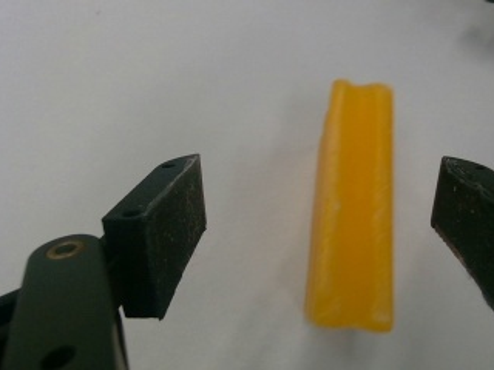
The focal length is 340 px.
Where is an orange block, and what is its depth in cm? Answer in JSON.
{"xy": [349, 302], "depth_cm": 12.2}
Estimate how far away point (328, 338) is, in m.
0.181
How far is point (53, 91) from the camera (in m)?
0.228
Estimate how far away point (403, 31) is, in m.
0.252
